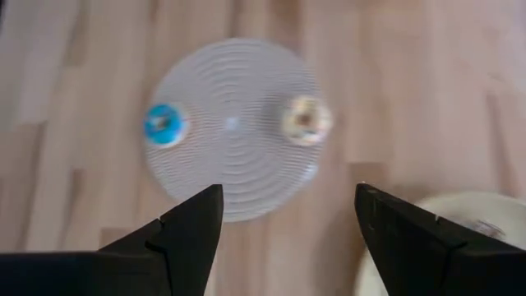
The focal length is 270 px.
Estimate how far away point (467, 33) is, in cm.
26.6
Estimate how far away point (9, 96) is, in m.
0.337
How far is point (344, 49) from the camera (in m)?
0.281
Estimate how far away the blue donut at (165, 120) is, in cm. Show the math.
Actual size ≈ 4.5 cm
Opposite edges: (144, 118), (185, 131)
Size in pixels = √((185 - 144)² + (131 - 118)²) = 43 px
Distance from the camera = focal length · actual size / size in pixels = 270 · 4.5 / 43 = 28.3 cm
